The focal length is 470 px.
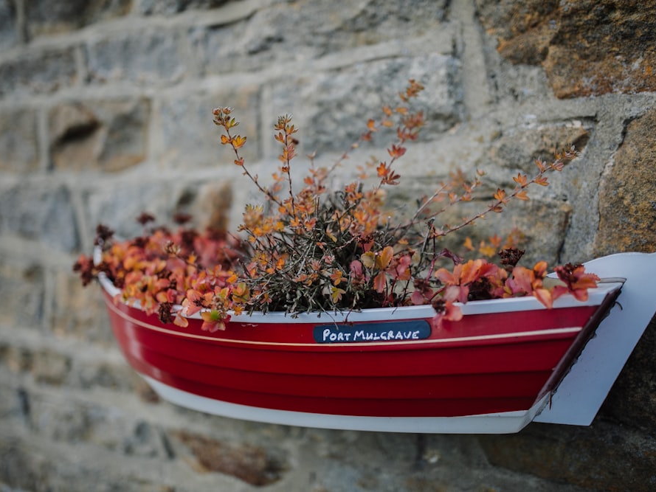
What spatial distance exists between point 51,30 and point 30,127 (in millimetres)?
274

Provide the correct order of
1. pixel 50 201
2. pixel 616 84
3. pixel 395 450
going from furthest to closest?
pixel 50 201, pixel 395 450, pixel 616 84

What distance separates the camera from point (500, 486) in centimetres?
83

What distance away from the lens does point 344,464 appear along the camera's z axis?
0.95m

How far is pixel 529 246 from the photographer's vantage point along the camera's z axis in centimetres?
79

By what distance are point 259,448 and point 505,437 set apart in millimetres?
524

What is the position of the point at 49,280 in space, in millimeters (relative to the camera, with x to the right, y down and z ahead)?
(-796, 99, 1340)

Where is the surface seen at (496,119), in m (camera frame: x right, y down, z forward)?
(0.30, -0.23, 0.83)

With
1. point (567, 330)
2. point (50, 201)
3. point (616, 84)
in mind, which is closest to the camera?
point (567, 330)

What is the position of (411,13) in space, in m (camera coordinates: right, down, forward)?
(0.16, -0.44, 0.87)

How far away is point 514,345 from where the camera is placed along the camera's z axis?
1.82ft

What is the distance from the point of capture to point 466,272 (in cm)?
59

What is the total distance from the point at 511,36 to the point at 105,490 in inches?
57.2

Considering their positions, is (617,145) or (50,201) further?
(50,201)

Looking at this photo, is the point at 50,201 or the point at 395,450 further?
the point at 50,201

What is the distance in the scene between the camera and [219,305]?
0.65 meters

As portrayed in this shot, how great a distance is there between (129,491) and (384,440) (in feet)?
2.48

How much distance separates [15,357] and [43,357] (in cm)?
13

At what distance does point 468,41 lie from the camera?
33.3 inches

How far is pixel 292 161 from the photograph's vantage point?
102 centimetres

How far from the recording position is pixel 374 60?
0.91 m

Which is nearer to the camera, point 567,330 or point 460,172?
point 567,330

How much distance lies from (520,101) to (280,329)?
0.57 meters
